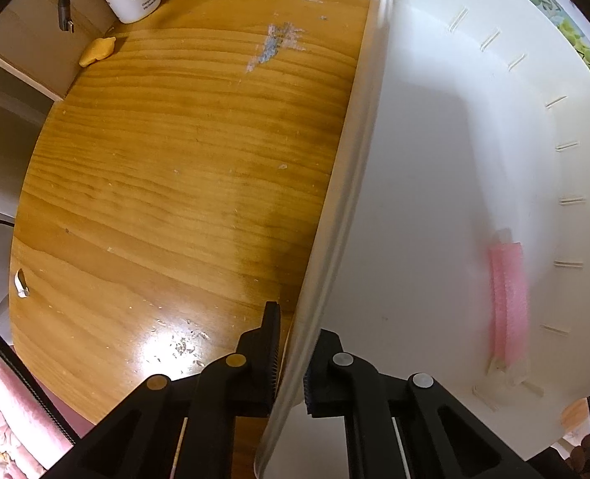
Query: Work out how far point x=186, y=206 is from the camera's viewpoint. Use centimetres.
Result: Around 25.6 cm.
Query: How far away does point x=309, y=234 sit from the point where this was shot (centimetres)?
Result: Around 26.4 cm.
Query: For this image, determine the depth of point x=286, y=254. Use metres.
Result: Around 0.263 m.
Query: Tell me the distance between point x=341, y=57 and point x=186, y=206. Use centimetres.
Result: Around 26.8 cm.
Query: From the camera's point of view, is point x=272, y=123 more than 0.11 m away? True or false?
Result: True.
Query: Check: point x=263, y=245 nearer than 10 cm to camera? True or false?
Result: False.
